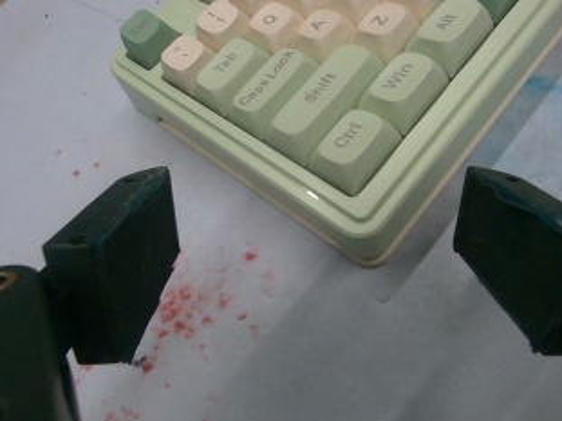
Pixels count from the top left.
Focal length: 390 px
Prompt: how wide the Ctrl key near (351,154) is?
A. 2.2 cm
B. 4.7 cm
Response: A. 2.2 cm

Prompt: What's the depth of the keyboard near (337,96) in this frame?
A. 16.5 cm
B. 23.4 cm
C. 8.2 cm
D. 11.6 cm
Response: D. 11.6 cm

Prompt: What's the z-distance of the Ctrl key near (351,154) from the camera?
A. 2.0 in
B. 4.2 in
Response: B. 4.2 in

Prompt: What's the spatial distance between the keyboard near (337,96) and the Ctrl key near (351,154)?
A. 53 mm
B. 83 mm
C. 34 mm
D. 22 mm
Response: D. 22 mm

